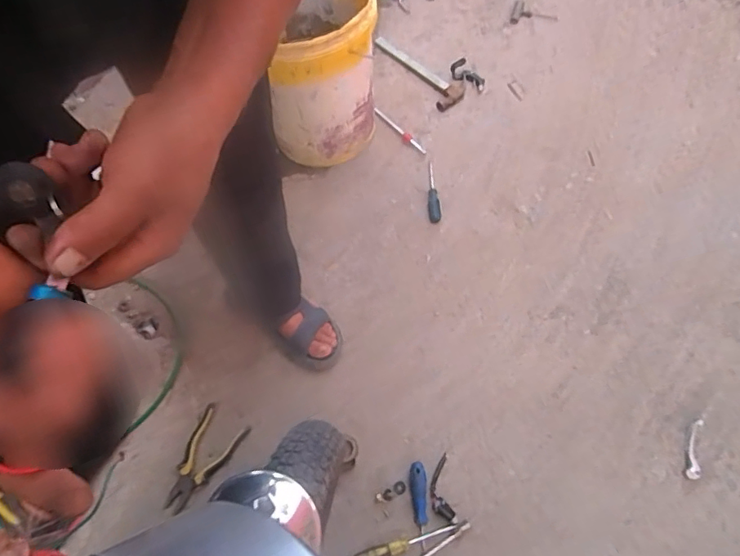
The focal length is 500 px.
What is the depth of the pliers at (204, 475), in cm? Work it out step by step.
Opposite edges: (215, 402), (174, 514)
True size across the view ≈ 22.7 cm
Size in the image = √((215 − 174)² + (514 − 402)²) = 119 px
Depth = focal length × true size / size in the image = 500 × 22.7 / 119 = 95.4 cm
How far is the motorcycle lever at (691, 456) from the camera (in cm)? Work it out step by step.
Opposite edges: (696, 419), (693, 480)
True size across the view ≈ 11.4 cm
Size in the image = √((696 − 693)² + (480 − 419)²) = 61 px
Depth = focal length × true size / size in the image = 500 × 11.4 / 61 = 93.4 cm
